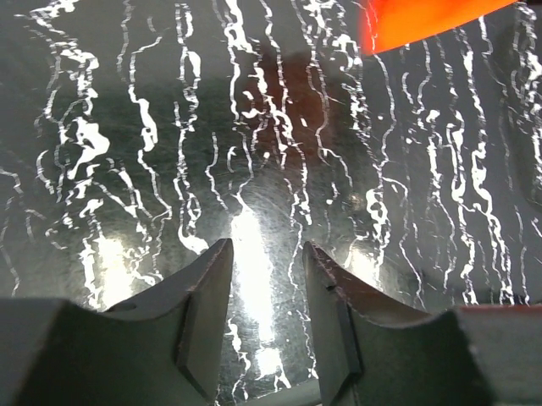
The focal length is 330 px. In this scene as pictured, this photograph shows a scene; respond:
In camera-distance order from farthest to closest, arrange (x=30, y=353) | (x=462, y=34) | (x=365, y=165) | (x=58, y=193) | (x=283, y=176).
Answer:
(x=462, y=34), (x=365, y=165), (x=283, y=176), (x=58, y=193), (x=30, y=353)

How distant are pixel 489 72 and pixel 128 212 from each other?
1.665ft

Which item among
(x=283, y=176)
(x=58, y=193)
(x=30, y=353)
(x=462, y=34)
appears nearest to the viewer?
(x=30, y=353)

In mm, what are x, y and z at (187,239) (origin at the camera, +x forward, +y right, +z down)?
(336, -86, 34)

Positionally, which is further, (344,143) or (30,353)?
(344,143)

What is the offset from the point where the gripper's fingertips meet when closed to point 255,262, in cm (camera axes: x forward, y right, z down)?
(20.6, -1.6, 4.1)

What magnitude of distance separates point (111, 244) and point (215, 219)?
10.2 centimetres

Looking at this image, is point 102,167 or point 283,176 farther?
point 283,176

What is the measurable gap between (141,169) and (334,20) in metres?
0.284

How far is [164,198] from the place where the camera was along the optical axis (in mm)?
331

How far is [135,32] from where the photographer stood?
328 millimetres

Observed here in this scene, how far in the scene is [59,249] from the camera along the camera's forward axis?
30.2 centimetres

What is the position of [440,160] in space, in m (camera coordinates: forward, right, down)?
(0.430, 0.221, -0.060)

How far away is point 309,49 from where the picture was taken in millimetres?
382

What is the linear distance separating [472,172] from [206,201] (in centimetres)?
35.7

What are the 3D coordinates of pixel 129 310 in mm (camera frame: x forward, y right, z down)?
(70, -30, 22)

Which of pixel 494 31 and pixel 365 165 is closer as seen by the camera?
pixel 365 165

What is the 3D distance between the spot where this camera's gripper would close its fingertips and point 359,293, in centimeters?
6.7

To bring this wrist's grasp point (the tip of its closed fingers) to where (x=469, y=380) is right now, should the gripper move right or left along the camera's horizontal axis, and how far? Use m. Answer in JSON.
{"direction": "right", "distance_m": 0.022}

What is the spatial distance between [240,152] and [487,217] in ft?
1.151

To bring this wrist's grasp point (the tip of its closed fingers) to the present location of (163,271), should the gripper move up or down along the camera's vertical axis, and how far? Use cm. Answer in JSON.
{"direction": "down", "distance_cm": 4.6}

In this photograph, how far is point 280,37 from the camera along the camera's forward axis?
37.2cm

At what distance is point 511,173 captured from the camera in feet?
1.526

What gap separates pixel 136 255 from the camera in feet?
1.054

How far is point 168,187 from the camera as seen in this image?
0.332 m

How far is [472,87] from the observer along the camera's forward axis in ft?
1.477

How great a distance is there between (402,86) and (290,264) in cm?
26.6
